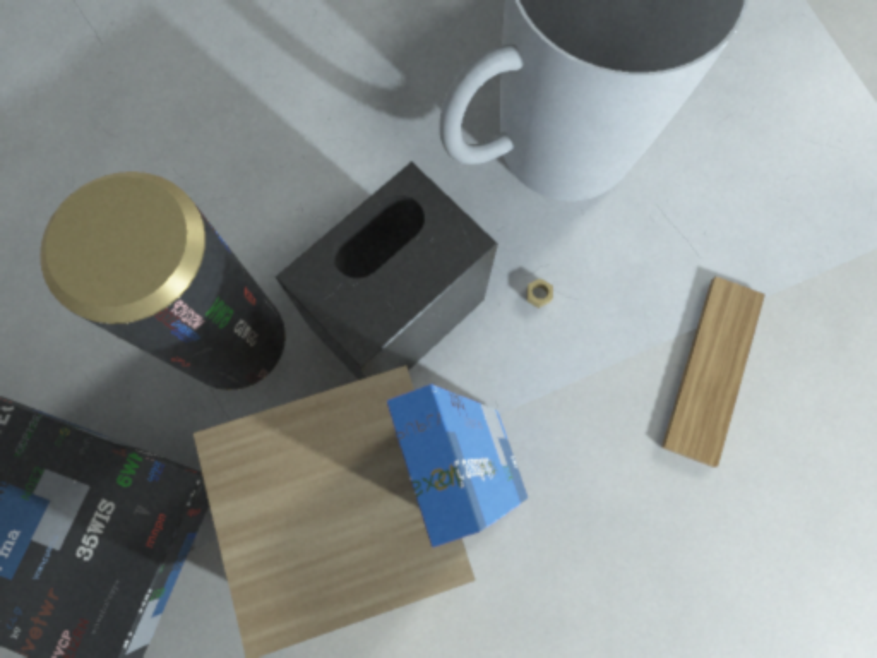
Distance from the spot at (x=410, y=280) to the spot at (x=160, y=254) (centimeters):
9.6
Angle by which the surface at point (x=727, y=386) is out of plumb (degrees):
90
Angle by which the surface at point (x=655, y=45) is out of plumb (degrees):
5
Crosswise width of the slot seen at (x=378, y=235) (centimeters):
2.1
